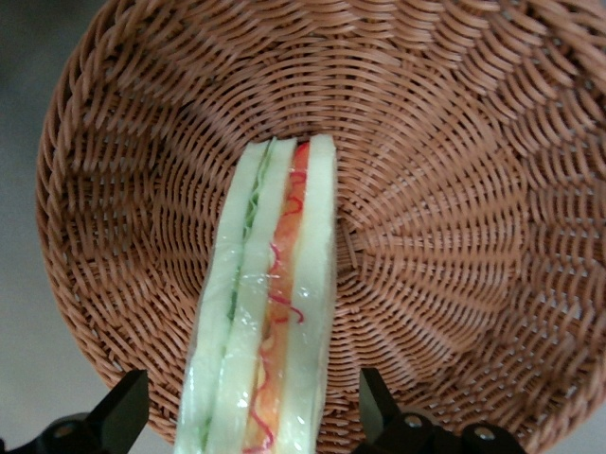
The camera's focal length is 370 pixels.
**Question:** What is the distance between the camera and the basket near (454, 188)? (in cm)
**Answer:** The depth is 20.0 cm.

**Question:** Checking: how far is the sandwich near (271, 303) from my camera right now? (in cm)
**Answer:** Estimated at 14.7 cm.

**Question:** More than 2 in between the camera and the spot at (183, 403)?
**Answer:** Yep

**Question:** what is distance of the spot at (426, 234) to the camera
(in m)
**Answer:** Looks like 0.208 m.

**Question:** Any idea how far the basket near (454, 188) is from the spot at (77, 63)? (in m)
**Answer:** The distance is about 0.191 m.

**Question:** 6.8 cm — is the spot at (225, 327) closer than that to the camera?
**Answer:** Nope

